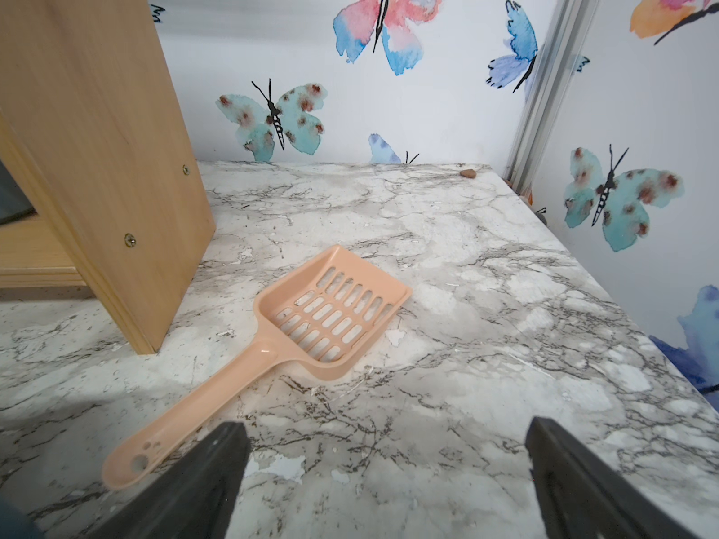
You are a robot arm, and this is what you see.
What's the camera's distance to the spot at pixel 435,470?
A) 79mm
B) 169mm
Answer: B
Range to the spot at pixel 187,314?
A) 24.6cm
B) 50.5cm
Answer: A
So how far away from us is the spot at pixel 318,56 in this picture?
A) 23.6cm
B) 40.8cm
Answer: B
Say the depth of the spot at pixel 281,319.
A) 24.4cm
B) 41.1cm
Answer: A
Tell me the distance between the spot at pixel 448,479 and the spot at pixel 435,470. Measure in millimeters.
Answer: 8mm
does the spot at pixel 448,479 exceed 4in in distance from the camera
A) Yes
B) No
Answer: A
